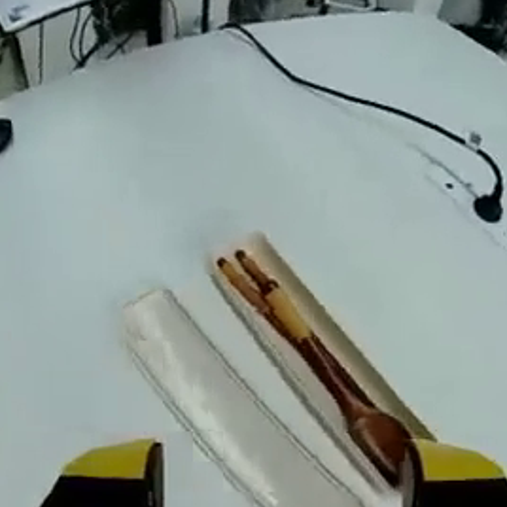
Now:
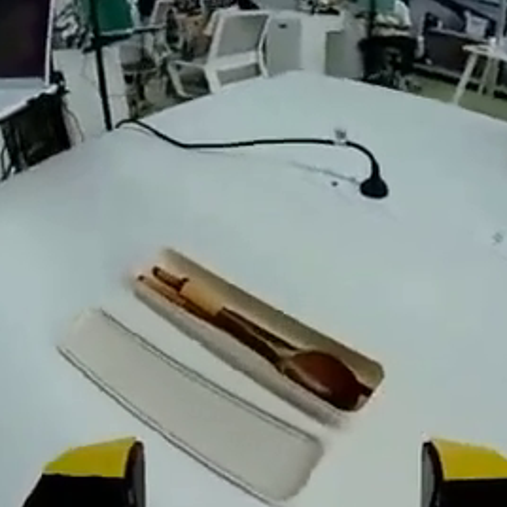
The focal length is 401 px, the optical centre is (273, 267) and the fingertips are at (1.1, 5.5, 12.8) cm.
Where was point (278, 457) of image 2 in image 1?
out of view
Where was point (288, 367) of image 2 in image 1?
[359, 427]
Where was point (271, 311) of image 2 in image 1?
[354, 351]
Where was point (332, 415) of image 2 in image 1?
[382, 487]
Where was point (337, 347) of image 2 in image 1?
[407, 414]
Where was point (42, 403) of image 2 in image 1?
[90, 394]
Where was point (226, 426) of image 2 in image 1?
[283, 470]
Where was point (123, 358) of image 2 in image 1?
[188, 363]
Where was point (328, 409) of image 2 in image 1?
[380, 481]
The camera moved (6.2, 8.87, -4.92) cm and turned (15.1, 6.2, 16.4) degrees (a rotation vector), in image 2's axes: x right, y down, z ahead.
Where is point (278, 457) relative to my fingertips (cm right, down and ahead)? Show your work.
Same point in image 1: out of view, so can't triangulate
Depth by eye ~ 24.0 cm
Right of the camera ~ 0.3 cm
Down from the camera ~ 12.4 cm
Offset = (right, down, depth) - fingertips = (0.3, 12.4, 24.0) - (1.1, 5.5, 12.8) = (-0.8, 6.9, 11.2) cm
Is that point where the fingertips would close? no
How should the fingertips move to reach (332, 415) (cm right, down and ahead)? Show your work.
Same point in image 1: (382, 487)
Lens distortion: too large to triangulate
Depth by eye ~ 25.1 cm
Right of the camera ~ 3.8 cm
Down from the camera ~ 9.8 cm
Offset = (right, down, depth) - fingertips = (3.8, 9.8, 25.1) - (1.1, 5.5, 12.8) = (2.7, 4.3, 12.3) cm
Is that point where the fingertips would close? no
